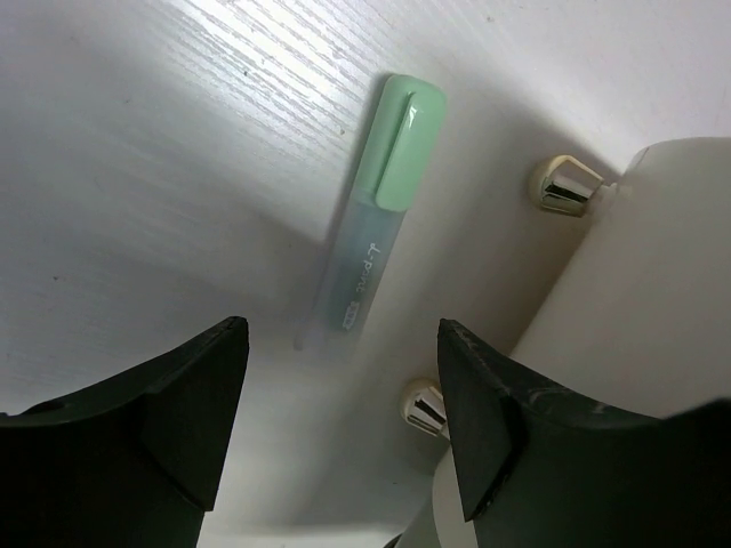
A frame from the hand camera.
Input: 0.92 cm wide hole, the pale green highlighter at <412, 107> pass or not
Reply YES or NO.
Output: NO.
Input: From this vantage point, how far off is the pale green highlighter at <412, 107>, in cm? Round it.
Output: 15 cm.
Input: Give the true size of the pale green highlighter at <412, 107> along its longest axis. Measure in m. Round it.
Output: 0.11 m.
